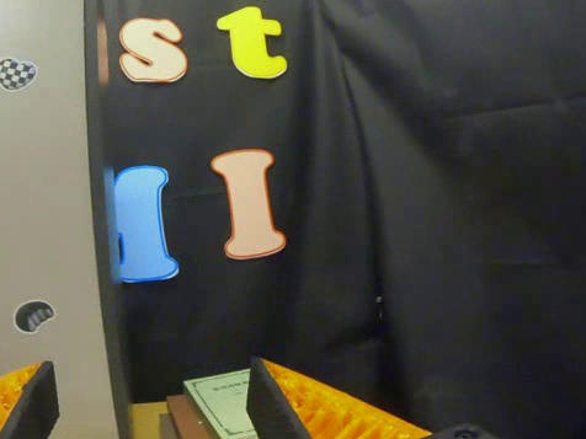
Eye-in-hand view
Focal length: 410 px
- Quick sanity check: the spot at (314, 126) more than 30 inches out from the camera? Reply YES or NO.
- YES
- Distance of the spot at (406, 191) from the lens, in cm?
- Depth: 95.5 centimetres.
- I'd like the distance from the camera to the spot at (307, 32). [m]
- Maybe 1.137 metres.
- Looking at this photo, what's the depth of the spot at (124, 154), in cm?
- Approximately 86.8 centimetres.
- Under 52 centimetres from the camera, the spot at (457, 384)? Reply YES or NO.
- NO
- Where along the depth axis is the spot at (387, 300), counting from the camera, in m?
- Approximately 0.974 metres.
